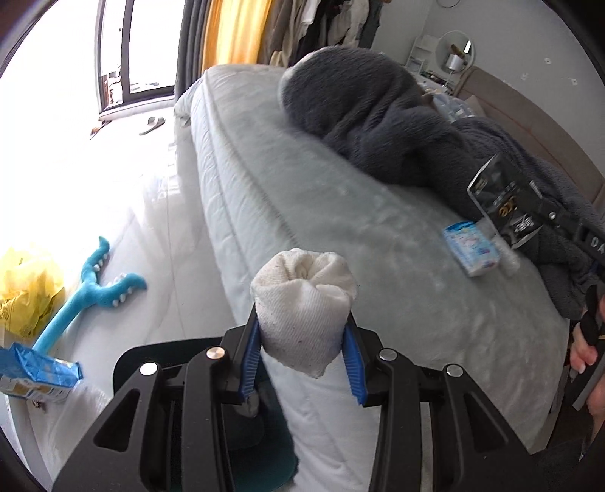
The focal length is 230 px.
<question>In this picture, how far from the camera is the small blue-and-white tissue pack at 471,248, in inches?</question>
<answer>~8 in</answer>
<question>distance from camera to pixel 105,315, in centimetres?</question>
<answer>~47 cm</answer>
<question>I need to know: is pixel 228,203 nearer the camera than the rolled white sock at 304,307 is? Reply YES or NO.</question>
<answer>NO</answer>
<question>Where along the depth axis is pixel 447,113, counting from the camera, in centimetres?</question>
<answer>~55 cm</answer>
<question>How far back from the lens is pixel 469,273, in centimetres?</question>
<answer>~21 cm</answer>
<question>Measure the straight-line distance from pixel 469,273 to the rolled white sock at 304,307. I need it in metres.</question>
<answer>~0.21 m</answer>
